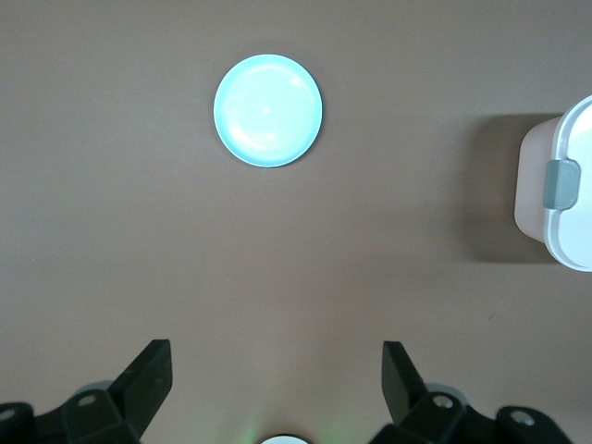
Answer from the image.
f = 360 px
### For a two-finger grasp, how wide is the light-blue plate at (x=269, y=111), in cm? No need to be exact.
18 cm.

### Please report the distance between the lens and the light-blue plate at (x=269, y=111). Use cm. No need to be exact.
62 cm.

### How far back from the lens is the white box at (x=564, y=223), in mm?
476 mm.

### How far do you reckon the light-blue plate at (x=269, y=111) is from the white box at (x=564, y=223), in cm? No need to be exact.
47 cm.

